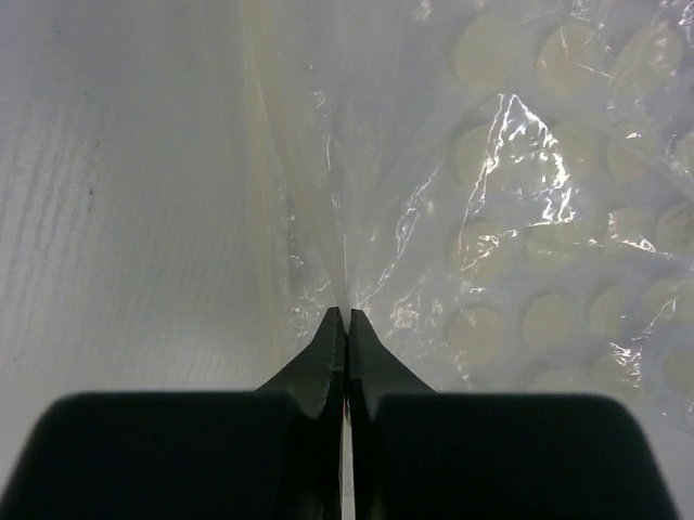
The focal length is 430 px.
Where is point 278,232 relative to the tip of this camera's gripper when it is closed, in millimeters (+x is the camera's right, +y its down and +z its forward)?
(-26, -32, 14)

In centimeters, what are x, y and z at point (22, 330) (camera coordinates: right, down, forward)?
(-11.3, 2.3, 14.3)

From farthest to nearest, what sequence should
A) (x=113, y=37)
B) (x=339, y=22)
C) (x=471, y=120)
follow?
(x=471, y=120) > (x=339, y=22) > (x=113, y=37)

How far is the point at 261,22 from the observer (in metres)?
0.144

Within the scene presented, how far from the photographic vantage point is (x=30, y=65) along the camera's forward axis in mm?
127

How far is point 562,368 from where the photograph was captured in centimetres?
21.1

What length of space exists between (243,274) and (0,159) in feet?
0.273

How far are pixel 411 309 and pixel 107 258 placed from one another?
119mm

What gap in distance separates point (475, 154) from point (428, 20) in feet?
0.179

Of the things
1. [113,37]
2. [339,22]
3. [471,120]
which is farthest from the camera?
[471,120]

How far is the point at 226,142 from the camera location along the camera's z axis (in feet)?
0.491

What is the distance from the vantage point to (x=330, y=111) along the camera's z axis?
15.8 centimetres

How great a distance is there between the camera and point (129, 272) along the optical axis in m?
0.150

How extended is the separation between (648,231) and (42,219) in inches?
10.01

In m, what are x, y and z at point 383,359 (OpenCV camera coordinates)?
(0.007, 0.022, 0.098)

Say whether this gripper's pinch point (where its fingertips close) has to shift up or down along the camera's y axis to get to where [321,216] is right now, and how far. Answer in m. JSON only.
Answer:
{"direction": "up", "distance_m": 0.038}

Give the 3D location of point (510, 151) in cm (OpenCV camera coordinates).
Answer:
(6.7, -4.8, 17.9)

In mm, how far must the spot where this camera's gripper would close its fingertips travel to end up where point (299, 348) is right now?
38

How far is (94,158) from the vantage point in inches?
5.43

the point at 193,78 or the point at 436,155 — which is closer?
the point at 193,78

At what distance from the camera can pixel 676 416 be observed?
230mm

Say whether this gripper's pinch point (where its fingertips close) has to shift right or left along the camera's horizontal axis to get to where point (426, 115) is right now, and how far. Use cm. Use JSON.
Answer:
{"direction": "right", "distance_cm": 3.2}

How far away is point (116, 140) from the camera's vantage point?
13.9 centimetres

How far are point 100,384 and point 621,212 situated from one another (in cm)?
23.5

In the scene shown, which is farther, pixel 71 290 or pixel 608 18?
pixel 608 18

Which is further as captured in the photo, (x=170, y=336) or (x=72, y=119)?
(x=170, y=336)

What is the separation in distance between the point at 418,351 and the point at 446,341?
0.045ft
